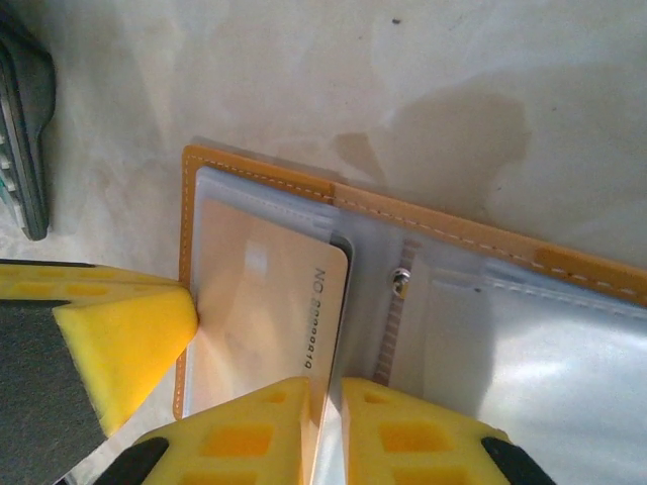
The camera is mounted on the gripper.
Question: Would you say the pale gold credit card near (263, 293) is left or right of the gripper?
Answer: Left.

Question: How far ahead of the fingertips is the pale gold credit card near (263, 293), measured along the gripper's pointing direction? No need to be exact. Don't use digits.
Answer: Two centimetres.

